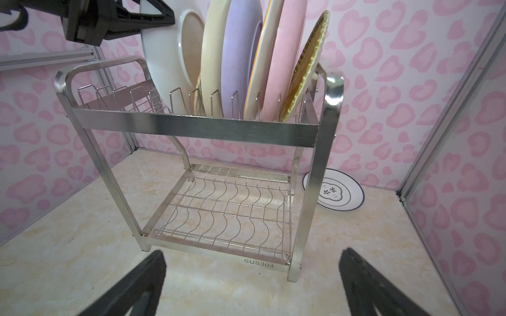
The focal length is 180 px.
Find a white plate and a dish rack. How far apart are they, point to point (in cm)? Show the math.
White plate: pixel (341, 196), depth ≈ 59.9 cm
Dish rack: pixel (224, 214), depth ≈ 55.2 cm
Difference in the image plane ≈ 39.3 cm
Depth difference = 59.9 - 55.2 = 4.7 cm
Straight-line distance = sqrt(difference in the image plane^2 + depth difference^2) = sqrt(39.3^2 + 4.7^2) = 39.6 cm
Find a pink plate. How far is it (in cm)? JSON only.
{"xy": [292, 21], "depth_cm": 19.7}
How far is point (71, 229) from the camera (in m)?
0.52
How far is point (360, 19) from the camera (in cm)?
45.6
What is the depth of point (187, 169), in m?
0.64
